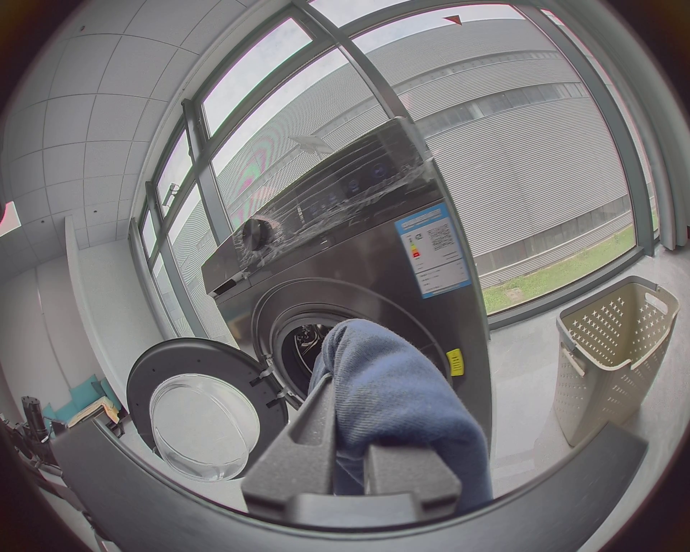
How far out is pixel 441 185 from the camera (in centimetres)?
19.6

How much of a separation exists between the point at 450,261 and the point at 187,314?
9.578ft

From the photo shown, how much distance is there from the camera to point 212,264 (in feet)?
1.34

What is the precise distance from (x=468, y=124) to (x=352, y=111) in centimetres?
62.0

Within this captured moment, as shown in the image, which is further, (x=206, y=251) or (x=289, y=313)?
(x=206, y=251)

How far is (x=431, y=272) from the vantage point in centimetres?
22.6

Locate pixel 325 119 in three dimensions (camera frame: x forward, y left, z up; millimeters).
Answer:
(898, 119, 915)

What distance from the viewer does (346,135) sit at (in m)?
0.89

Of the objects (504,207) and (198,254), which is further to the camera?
(198,254)

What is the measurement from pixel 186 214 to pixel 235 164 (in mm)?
950

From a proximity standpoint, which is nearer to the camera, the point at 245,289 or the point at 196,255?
the point at 245,289

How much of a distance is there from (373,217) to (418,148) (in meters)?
0.10

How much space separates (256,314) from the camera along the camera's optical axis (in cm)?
39.1

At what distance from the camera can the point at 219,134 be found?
1.16 m

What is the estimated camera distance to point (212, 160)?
130.8 cm

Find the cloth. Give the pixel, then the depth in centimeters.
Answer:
(396,403), 5.6 centimeters

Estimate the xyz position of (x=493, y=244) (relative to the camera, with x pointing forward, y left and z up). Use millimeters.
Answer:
(802, -764, 158)

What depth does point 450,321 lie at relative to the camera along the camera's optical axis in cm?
23.4
